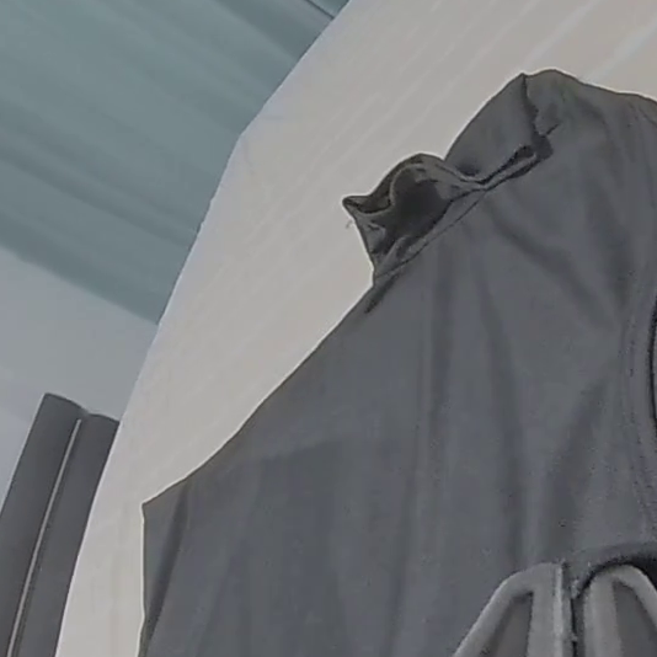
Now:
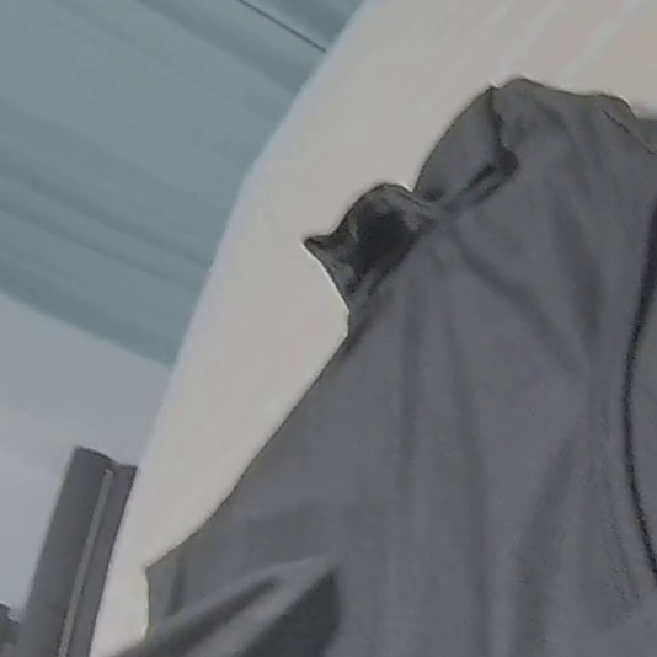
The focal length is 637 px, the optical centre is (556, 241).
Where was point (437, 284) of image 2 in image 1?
[469, 248]
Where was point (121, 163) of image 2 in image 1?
[114, 112]
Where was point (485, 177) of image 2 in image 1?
[521, 158]
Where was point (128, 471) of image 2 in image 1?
[103, 420]
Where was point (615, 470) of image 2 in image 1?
[641, 406]
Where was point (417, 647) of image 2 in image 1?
[450, 560]
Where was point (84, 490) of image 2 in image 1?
[52, 437]
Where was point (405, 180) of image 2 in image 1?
[440, 153]
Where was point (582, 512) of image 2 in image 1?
[610, 439]
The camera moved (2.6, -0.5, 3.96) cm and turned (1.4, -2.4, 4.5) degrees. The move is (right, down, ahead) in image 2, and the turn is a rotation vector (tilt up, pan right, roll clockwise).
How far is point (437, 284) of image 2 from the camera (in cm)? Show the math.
In image 1: (469, 248)
Lens distortion: small
Without the rotation = (469, 248) rotated by (-1.4, 2.4, -4.5) degrees = (497, 269)
Parallax in x = 497 - 437 = 60 px
Pixels from centre = 497 - 556 = -59 px
Depth = (focal length · move right - pixels from centre · move ahead) / parallax = (637 · 2.6 - (-59) · 3.96) / 60 = (1656.2 - (-233.64)) / 60 = 1889.84 / 60 = 31.5 cm
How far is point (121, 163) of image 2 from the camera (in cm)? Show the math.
In image 1: (114, 112)
Lens distortion: too large to triangulate
Depth by eye ≈ 167.6 cm
